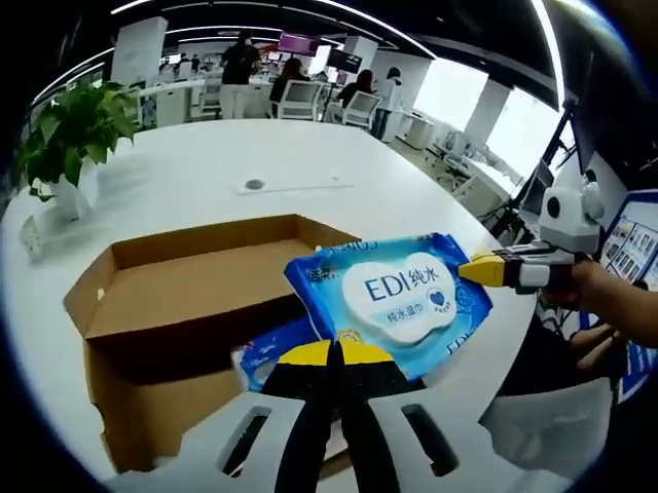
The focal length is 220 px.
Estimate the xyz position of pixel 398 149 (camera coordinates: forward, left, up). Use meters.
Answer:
(3.829, -1.201, 1.843)

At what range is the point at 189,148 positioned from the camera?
1.642 feet

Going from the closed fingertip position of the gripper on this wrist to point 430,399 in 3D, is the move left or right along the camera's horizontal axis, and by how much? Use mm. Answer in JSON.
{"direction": "right", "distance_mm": 32}

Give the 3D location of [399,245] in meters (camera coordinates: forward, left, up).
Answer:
(0.182, -0.054, -0.001)

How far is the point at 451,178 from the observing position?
3265 millimetres

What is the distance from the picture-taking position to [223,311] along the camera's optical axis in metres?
0.154

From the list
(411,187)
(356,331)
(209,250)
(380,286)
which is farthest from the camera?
(411,187)

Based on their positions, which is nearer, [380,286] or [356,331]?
[356,331]

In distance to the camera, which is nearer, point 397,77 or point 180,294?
point 180,294

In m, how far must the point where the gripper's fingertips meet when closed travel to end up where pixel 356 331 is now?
0.016

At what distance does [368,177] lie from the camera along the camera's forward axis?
61.8 centimetres

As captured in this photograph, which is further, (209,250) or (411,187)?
(411,187)

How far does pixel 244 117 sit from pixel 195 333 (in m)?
2.986

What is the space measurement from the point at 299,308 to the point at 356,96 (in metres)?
3.088

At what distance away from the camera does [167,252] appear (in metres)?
0.232

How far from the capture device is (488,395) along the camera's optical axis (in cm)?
22.4

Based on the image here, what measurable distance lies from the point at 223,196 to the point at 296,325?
315 mm

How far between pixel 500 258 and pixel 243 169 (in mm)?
529

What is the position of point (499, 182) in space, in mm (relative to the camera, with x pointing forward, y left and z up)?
(1651, -1613, 615)

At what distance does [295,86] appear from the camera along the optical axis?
1927 millimetres

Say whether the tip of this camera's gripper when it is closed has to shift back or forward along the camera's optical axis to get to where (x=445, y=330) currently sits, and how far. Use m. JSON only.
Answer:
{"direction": "forward", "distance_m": 0.023}

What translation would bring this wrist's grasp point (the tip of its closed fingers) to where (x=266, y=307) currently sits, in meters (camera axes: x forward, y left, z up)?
(0.055, 0.059, -0.005)

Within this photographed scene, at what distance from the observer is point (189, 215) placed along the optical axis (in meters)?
0.328

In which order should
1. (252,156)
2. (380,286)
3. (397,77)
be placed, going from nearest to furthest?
(380,286) < (252,156) < (397,77)

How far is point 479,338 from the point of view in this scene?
30.8 centimetres

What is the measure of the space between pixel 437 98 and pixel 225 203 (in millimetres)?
5710

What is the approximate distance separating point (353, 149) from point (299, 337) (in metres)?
0.738
